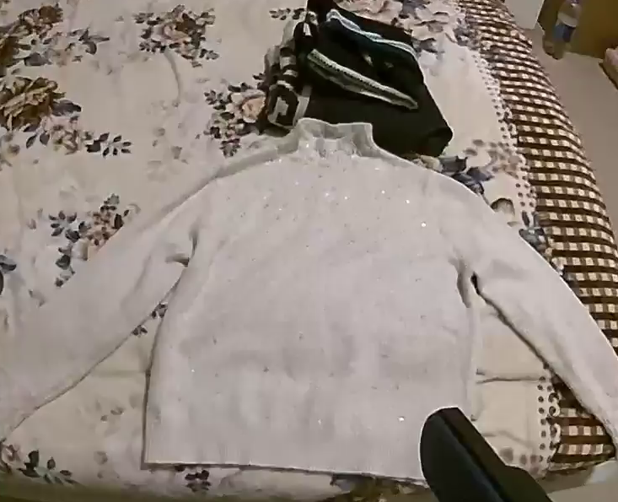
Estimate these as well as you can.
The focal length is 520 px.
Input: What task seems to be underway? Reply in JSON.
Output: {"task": "folding clothes", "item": "white long-sleeved sweater", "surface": "bed"}
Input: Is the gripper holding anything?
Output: No, it doesn't appear to be holding anything; its dark tip is just over the lower right edge of the white sweater.
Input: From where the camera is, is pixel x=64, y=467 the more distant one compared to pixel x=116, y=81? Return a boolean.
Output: false
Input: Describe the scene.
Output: A pale, long-sleeved top with a high neck and small sparkles is spread out flat on a floral bedcover with a brown checked border. A pile of dark clothing with some striped and patterned parts lies just beyond its collar. A black gripper tip reaches in at the lower right, and a bottle stands in the background at the top right.
